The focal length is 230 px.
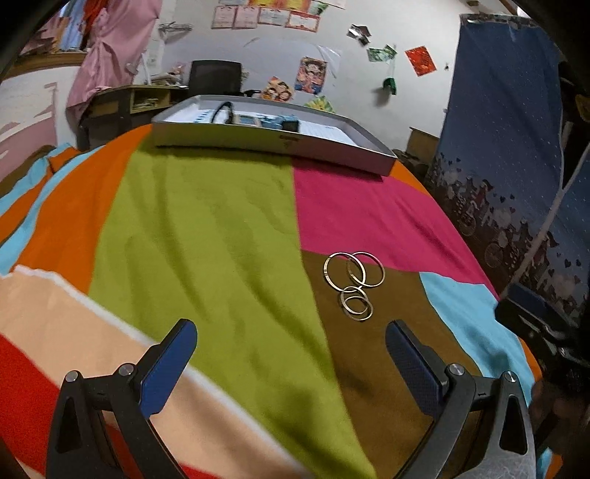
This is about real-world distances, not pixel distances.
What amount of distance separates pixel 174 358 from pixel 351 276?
180mm

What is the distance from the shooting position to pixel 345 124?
17.60 inches

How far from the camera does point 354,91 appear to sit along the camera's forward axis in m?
1.667

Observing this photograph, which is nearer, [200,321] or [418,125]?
[200,321]

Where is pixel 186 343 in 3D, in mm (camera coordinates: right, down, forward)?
(-50, 41, 94)

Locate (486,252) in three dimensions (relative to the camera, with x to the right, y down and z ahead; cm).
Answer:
(77.9, -1.9, 66.0)

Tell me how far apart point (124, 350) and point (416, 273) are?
0.298 meters

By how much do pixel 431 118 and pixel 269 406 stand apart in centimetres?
284.4

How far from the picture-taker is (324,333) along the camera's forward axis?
17.2 centimetres

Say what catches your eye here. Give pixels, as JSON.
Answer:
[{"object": "bangles", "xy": [353, 283]}]

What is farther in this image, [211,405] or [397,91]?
[397,91]

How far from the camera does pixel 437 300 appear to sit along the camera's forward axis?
221mm

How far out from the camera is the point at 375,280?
0.736ft

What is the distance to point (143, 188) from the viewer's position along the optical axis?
0.677ft

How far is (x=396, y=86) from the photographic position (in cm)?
162.0

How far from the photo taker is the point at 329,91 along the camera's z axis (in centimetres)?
166.7

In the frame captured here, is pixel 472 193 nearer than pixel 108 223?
No

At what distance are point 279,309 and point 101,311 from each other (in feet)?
0.486
